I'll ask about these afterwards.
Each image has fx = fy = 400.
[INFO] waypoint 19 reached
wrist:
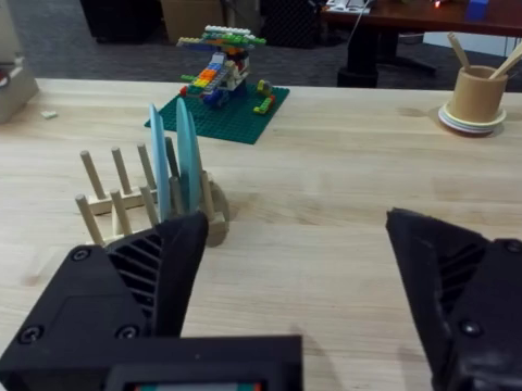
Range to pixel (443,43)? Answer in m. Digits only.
2.83
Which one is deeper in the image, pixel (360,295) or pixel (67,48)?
pixel (67,48)
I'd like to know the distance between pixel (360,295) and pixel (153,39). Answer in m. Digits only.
3.41
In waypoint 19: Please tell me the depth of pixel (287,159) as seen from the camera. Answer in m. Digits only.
0.49
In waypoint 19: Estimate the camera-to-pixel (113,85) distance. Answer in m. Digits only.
0.66
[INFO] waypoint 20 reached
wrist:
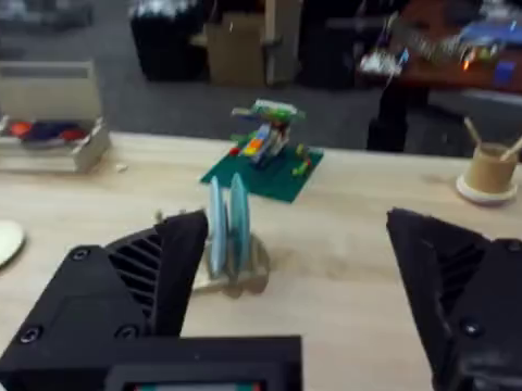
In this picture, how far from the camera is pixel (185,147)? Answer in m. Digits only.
0.75
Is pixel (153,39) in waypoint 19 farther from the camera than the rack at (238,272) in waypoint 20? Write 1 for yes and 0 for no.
1
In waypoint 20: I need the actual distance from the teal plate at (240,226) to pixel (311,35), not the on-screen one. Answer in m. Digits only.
2.91
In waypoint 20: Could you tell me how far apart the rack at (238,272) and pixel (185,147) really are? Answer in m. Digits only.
0.36
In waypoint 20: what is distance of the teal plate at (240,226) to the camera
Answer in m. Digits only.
0.41
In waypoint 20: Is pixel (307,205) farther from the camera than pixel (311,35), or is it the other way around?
pixel (311,35)
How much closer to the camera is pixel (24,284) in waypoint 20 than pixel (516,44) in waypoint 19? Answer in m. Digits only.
2.07
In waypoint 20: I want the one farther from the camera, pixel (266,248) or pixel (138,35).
pixel (138,35)
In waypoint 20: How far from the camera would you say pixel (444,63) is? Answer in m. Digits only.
1.38
